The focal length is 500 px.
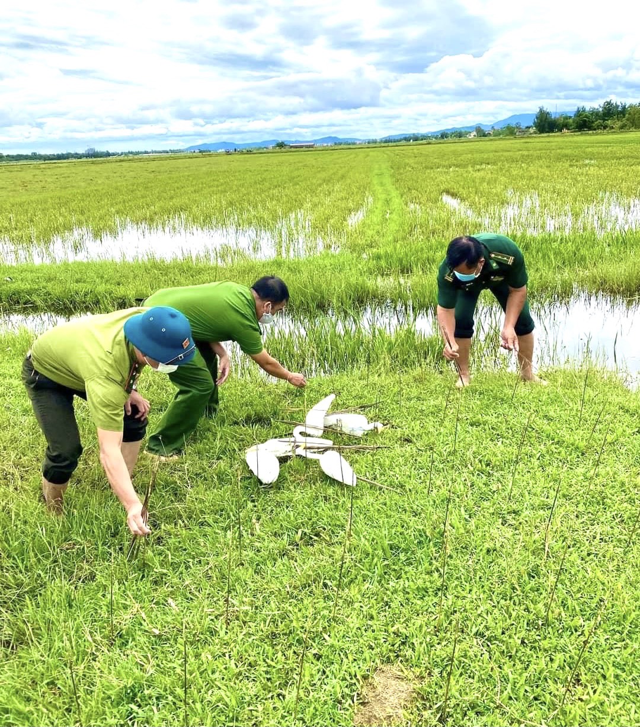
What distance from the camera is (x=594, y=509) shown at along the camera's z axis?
2.48 m

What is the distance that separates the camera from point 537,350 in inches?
195

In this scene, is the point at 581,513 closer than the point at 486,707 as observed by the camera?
No

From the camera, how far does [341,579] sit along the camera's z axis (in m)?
2.16

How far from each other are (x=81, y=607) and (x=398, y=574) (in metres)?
1.37

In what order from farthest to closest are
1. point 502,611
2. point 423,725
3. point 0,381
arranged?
point 0,381, point 502,611, point 423,725

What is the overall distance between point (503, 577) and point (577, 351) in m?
3.38

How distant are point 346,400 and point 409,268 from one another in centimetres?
388

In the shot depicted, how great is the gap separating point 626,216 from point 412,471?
937cm

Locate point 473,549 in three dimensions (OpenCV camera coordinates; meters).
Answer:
(0.71, 0.86, 2.30)

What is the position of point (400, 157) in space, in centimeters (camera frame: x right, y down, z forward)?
(559, -1433, 3453)

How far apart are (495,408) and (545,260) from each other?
4.19 m

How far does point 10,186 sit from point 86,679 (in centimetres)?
2797

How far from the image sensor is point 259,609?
2.08 meters

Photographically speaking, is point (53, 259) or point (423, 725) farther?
point (53, 259)

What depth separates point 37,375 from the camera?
2.47 metres

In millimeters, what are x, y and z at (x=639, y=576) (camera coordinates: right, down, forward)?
(1358, 905, 2109)

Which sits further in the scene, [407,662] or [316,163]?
[316,163]

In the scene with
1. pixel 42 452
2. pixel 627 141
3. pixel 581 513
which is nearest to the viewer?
pixel 581 513

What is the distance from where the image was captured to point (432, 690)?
175cm

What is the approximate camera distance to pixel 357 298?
20.8ft

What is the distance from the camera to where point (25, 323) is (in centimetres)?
643

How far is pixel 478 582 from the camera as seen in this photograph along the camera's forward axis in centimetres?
213
